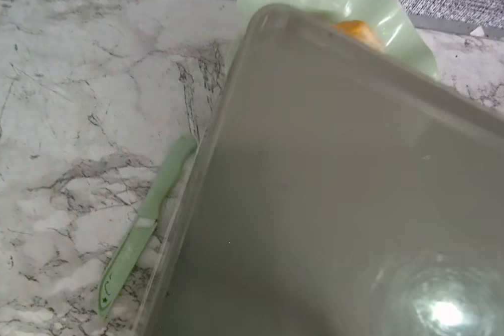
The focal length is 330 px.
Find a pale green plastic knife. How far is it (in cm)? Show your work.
Location: (134, 241)
Endpoints: (98, 309), (191, 136)
Apparent size = √((191 − 98)² + (309 − 136)²) = 196 px
True size ≈ 16.2 cm
Distance = focal length × true size / apparent size = 330 × 16.2 / 196 = 27.3 cm
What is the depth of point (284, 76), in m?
0.12
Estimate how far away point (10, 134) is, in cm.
28.3
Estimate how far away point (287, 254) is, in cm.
10.4
